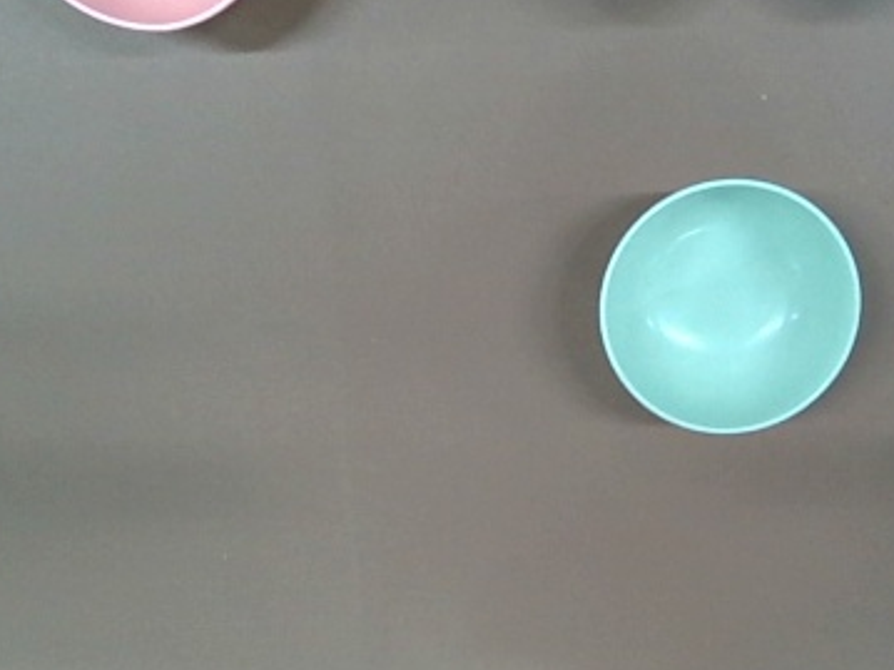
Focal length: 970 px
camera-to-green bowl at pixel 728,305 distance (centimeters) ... 55
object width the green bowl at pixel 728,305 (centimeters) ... 14
